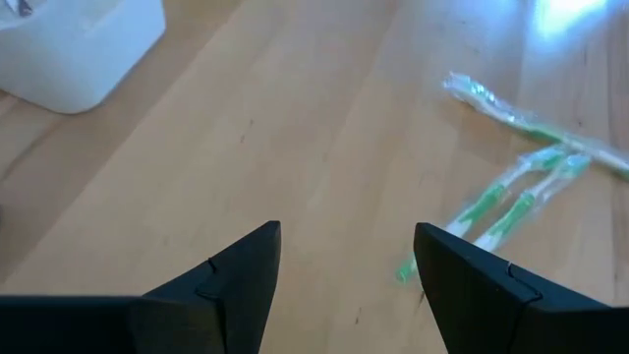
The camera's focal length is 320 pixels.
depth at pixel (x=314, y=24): 31.1 cm
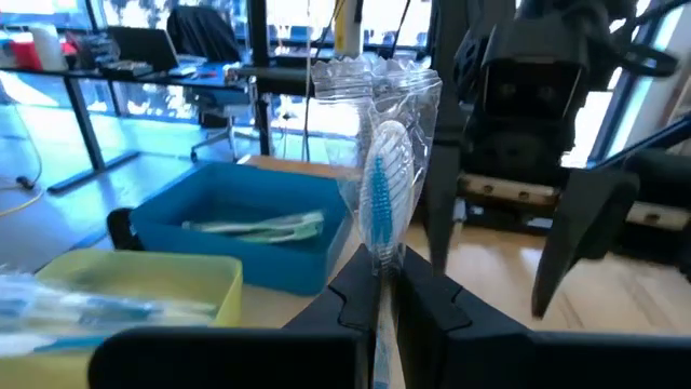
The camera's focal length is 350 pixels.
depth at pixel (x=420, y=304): 7.0 cm
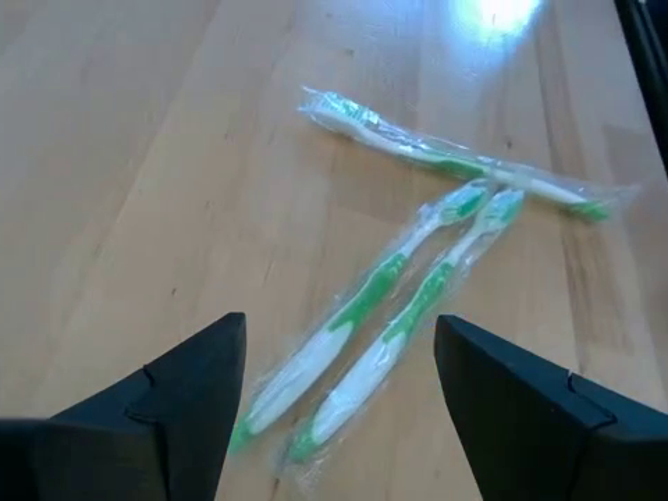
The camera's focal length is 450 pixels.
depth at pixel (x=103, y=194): 20.5 cm
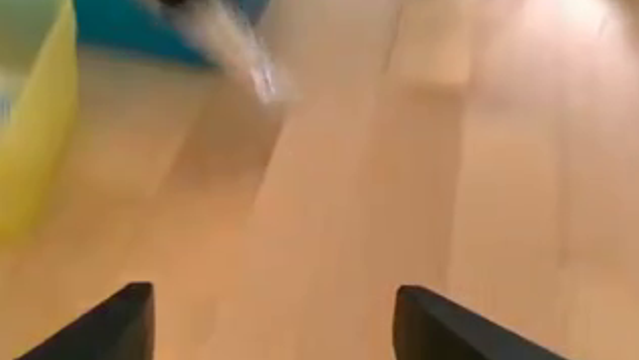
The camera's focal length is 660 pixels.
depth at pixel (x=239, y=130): 35.6 cm
